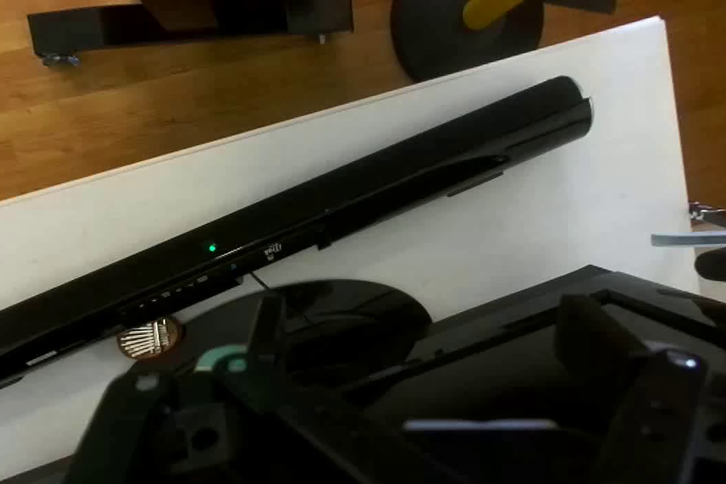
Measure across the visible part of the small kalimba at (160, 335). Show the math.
Physical span ≈ 7.3 cm
Endpoints: (120, 350), (182, 328)
Span in pixels = √((182 - 120)² + (350 - 328)²) = 66 px
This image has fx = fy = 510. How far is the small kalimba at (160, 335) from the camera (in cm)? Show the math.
Depth = focal length · physical span / span in pixels = 510 · 7.3 / 66 = 56.4 cm
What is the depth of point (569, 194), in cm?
60.4
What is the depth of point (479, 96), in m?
0.571
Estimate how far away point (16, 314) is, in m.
0.521
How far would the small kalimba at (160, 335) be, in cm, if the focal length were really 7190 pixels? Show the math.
Depth = focal length · physical span / span in pixels = 7190 · 7.3 / 66 = 795.3 cm
